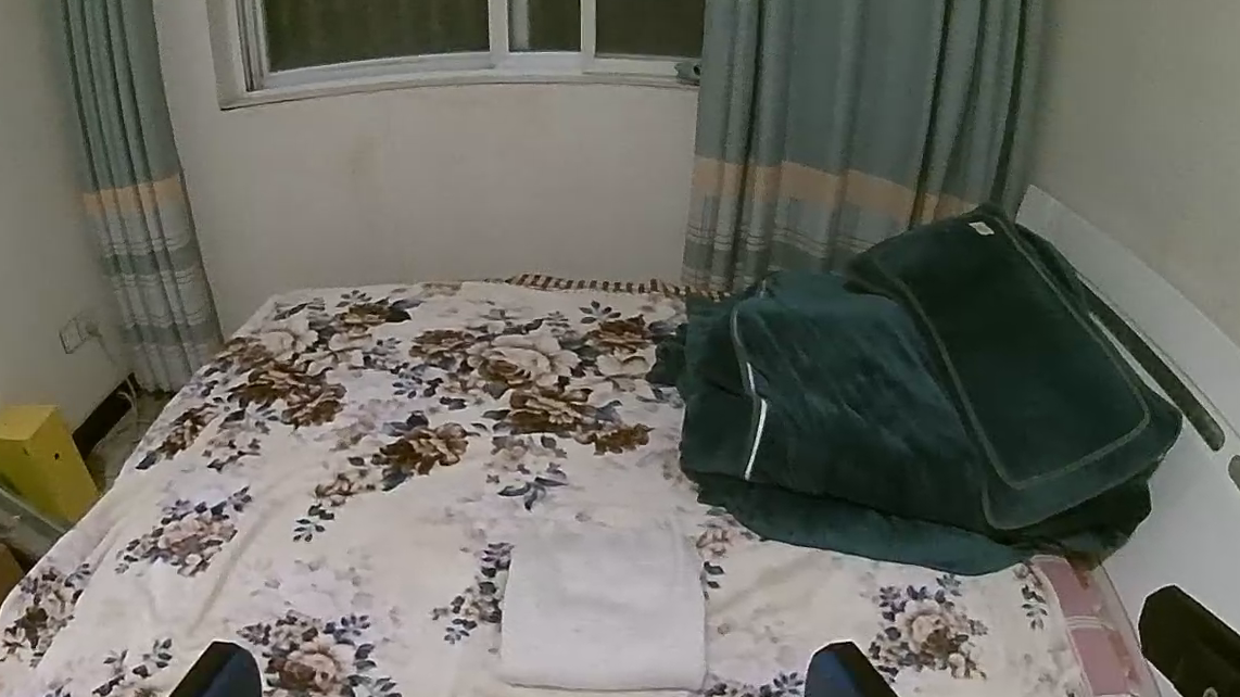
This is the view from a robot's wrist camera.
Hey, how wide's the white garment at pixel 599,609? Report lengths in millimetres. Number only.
261
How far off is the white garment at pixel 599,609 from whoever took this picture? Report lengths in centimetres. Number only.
82.3
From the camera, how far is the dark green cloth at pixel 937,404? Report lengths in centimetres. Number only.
90.4
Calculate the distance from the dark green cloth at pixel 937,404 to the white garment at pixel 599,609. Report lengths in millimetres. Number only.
627
